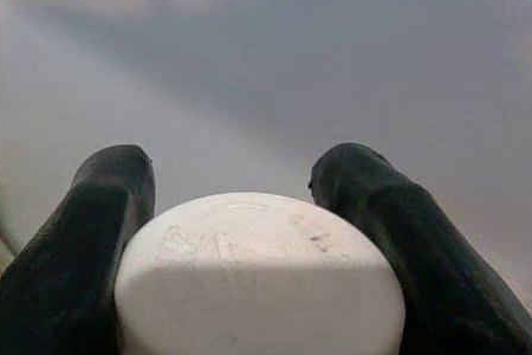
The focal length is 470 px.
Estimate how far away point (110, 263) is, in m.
0.062
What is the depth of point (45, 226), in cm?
6.7
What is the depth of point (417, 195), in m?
0.072
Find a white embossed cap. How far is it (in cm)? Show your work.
Location: (261, 309)
Edges: (117, 307), (403, 307)
Size in the image = 403 − 117 = 286 px
Real size ≈ 3.7 cm
Depth = focal length × real size ÷ size in the image = 470 × 3.7 ÷ 286 = 6.1 cm
